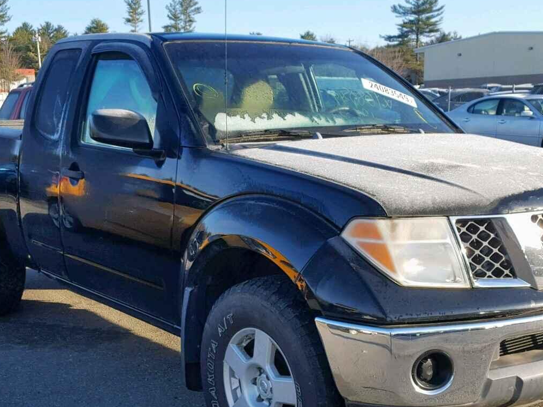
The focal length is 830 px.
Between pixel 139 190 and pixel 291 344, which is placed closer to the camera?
pixel 291 344

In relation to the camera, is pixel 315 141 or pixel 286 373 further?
pixel 315 141

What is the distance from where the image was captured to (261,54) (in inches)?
176

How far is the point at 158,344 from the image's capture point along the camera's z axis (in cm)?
539

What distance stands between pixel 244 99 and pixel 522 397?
6.58 feet

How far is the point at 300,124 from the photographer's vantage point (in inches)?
164

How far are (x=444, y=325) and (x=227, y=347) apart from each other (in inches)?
38.0

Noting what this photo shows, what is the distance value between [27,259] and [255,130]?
2.04m

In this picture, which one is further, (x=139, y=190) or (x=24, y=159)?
(x=24, y=159)

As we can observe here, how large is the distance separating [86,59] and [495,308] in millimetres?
2891

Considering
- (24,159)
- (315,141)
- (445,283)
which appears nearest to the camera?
(445,283)

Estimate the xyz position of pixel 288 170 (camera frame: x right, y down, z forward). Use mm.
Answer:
(68, -131, 3292)

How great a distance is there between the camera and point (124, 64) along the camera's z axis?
14.6 ft

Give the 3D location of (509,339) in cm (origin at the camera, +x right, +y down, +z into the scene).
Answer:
(82, 47, 282)

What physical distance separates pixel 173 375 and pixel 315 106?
175 cm

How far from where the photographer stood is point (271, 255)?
10.2 ft

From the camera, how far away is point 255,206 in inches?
129

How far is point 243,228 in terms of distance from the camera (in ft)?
10.7

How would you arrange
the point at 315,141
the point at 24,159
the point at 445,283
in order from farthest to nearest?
the point at 24,159
the point at 315,141
the point at 445,283

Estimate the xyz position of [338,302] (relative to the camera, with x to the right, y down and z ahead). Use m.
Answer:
(0.23, 0.34, 2.83)

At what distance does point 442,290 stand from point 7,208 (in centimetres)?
336

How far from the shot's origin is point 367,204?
2.92 m

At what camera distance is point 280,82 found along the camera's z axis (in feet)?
14.2
